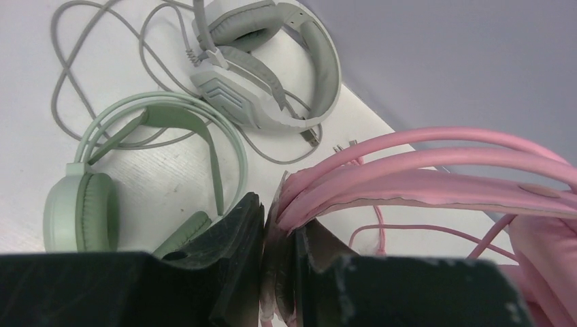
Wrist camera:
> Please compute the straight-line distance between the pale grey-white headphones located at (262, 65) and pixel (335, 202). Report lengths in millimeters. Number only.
267
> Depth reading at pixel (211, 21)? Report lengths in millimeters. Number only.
317
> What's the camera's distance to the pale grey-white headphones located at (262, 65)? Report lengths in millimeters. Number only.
334
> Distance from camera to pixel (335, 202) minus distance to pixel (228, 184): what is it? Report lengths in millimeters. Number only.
-299
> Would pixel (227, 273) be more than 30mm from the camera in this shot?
Yes.
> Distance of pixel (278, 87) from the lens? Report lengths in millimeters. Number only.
350
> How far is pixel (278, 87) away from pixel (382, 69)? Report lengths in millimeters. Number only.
173
